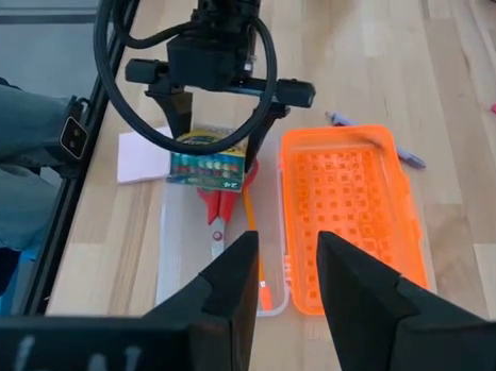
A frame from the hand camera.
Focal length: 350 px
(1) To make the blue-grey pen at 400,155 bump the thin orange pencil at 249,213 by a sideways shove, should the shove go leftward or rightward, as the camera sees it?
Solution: leftward
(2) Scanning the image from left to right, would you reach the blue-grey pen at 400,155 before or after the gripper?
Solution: after
